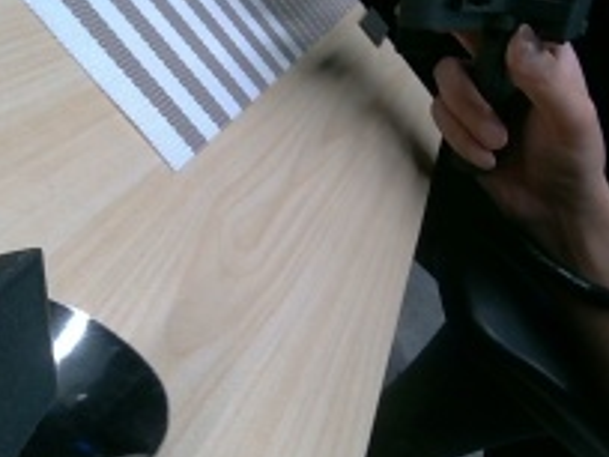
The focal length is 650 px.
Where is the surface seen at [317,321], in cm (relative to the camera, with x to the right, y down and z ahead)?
(0.4, 3.0, 21.2)

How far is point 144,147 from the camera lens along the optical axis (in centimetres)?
18.9

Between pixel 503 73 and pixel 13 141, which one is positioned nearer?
pixel 13 141

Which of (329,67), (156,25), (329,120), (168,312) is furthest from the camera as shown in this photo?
(329,67)

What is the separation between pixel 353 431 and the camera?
0.646ft

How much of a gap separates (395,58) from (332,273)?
25.3 centimetres

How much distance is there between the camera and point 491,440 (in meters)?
0.44

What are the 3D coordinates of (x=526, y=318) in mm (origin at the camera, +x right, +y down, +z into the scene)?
(130, 53, 382)

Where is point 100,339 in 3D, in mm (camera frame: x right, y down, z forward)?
(-36, 19, 112)

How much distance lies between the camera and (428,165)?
380 millimetres

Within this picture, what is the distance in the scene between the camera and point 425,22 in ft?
0.78

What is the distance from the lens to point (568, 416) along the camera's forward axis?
1.241 feet

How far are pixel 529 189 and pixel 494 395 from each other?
0.14 m

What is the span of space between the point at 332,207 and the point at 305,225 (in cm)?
2.7

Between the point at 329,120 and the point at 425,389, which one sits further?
the point at 425,389

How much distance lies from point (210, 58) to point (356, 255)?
9.5 centimetres

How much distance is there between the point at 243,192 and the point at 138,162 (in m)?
0.04

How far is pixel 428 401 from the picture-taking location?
43.6 centimetres

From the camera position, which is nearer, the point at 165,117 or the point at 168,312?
the point at 168,312

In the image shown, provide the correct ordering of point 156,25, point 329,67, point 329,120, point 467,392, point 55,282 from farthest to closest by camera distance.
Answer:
point 467,392 > point 329,67 > point 329,120 > point 156,25 > point 55,282

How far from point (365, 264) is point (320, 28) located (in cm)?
16.2

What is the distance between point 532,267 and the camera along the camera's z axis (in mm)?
386

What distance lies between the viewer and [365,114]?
1.122 feet
